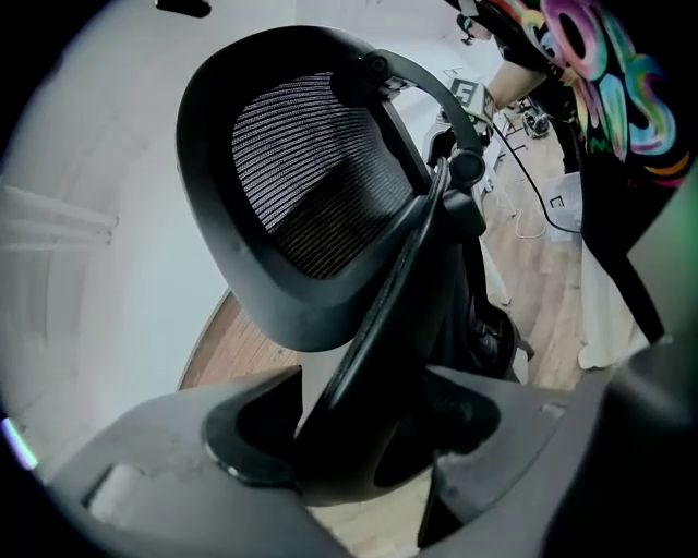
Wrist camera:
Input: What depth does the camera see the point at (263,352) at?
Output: 1.142 m.
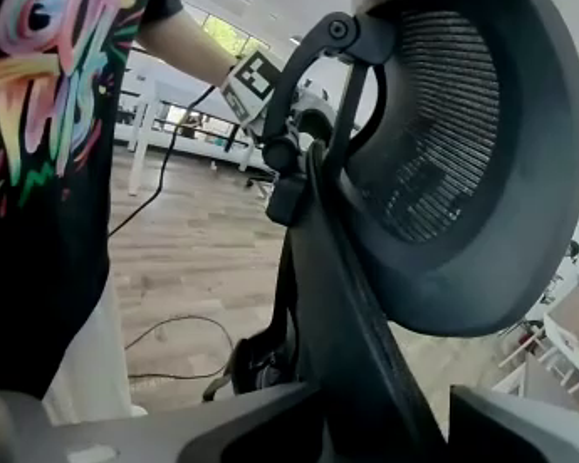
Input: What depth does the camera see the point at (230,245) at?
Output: 1.726 m.
